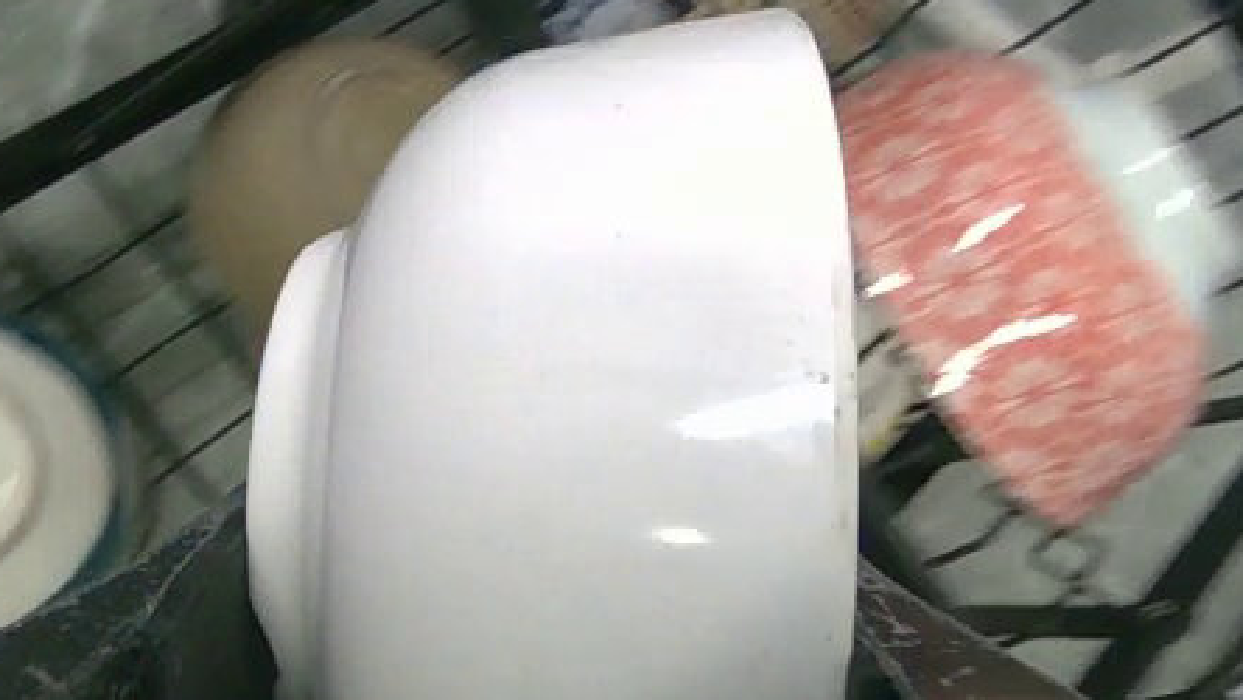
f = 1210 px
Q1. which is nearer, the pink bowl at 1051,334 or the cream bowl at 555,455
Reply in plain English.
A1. It looks like the cream bowl is nearer.

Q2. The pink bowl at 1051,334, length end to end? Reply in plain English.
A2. 9.7 cm or so.

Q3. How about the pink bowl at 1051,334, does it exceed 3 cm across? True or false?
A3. true

